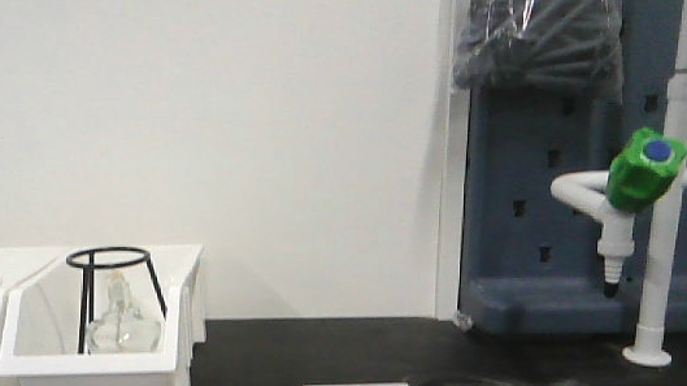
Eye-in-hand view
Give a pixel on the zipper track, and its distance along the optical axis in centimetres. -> No zipper track in view
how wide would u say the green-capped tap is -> About 3.9 cm
